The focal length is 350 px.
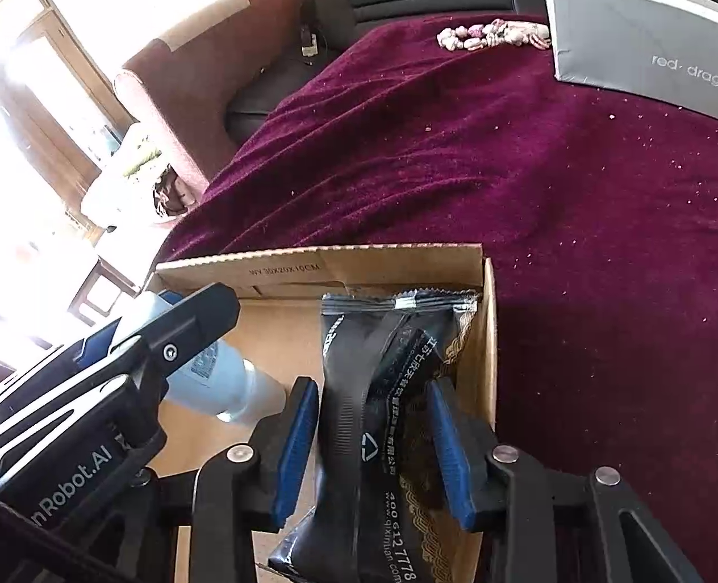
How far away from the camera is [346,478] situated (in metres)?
0.093

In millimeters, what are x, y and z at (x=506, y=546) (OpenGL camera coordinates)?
(25, -44, -45)

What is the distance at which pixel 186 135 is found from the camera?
73.4cm

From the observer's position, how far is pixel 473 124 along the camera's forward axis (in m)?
0.245

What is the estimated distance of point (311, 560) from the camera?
3.03 inches

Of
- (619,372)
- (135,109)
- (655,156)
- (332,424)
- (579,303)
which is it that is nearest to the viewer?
(332,424)

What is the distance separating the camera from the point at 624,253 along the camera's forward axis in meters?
0.152

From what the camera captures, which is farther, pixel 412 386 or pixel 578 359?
pixel 578 359

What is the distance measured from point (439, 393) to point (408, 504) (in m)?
0.036

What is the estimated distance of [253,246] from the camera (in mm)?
252

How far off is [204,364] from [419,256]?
3.98 inches

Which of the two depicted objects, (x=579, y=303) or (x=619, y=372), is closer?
(x=619, y=372)

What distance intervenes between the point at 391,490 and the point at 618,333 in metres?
0.129

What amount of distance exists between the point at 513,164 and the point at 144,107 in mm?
814

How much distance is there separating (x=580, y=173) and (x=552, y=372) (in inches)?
5.53

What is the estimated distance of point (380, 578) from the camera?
7.0 centimetres

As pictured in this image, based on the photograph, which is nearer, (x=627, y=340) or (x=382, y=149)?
(x=627, y=340)

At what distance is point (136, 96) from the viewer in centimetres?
59.5

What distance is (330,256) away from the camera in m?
0.166

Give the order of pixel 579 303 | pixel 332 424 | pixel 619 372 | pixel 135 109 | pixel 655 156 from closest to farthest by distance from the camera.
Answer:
pixel 332 424, pixel 619 372, pixel 579 303, pixel 655 156, pixel 135 109

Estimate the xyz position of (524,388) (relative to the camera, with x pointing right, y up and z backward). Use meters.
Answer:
(0.073, -0.043, -0.140)

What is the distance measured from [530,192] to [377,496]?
19.3cm

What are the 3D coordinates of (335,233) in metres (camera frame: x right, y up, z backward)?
(-0.016, 0.038, -0.229)
